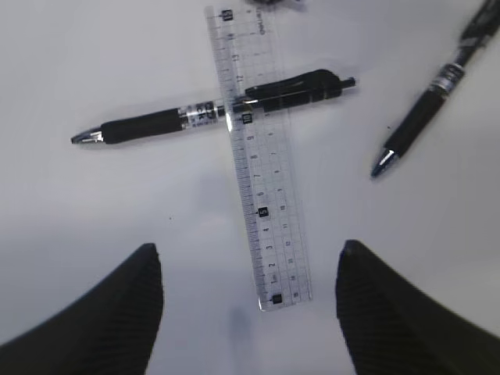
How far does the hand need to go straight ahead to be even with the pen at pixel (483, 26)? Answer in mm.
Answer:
About 119 mm along the axis.
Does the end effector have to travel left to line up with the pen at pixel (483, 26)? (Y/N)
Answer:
N
